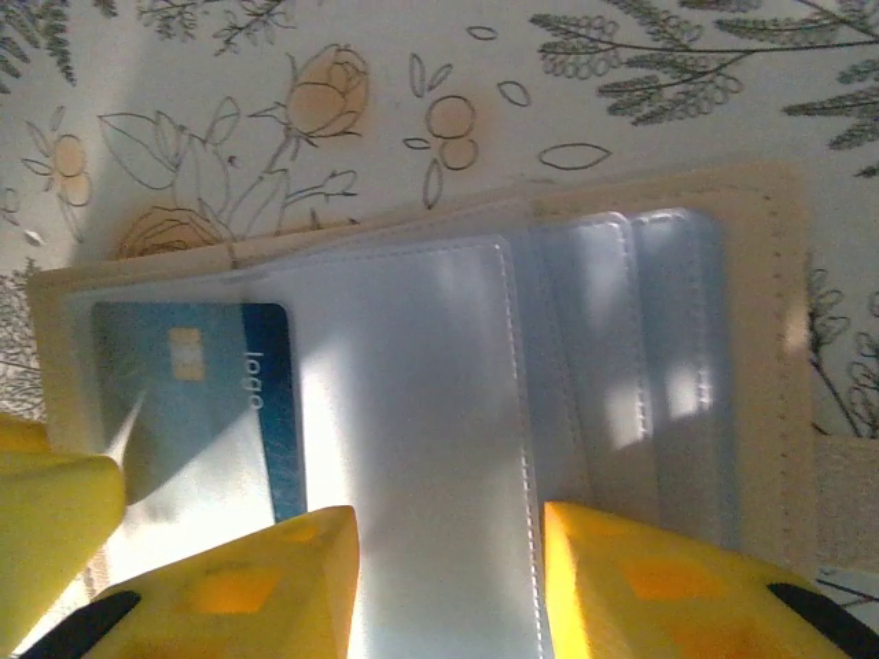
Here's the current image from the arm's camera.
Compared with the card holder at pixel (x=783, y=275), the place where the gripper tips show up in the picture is lower.
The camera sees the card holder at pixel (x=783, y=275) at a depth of 81 millimeters.
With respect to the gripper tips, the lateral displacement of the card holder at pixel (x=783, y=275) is 51 millimeters right.
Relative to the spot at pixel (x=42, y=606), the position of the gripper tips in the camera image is higher.
